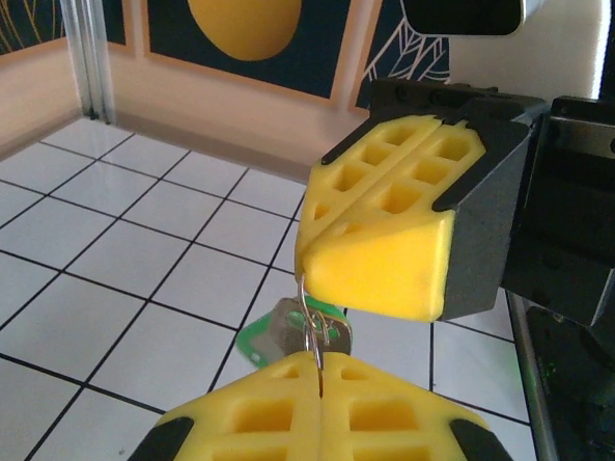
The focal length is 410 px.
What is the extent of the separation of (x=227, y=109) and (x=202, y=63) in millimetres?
81

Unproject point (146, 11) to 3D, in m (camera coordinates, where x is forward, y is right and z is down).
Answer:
(0.635, -0.252, -0.342)

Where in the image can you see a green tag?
(283, 332)

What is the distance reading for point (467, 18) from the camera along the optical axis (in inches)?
4.81

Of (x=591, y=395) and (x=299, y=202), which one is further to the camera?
(x=299, y=202)

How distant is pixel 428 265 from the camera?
0.103 metres

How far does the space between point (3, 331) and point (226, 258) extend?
0.225 m

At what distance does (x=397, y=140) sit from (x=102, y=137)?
0.636 metres

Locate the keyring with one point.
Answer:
(308, 312)

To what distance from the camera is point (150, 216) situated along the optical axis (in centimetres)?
52.7

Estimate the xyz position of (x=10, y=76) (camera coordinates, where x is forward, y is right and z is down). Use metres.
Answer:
(0.573, -0.417, -0.216)

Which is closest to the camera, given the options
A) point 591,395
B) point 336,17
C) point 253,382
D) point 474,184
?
point 253,382

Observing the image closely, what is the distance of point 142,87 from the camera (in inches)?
28.00

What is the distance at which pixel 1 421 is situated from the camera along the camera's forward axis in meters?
0.319

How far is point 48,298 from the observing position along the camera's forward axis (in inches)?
16.05

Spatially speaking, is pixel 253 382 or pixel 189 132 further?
pixel 189 132

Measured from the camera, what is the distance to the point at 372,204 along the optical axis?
0.362 ft

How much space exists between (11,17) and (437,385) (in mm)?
705

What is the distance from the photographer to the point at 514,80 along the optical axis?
14.1cm
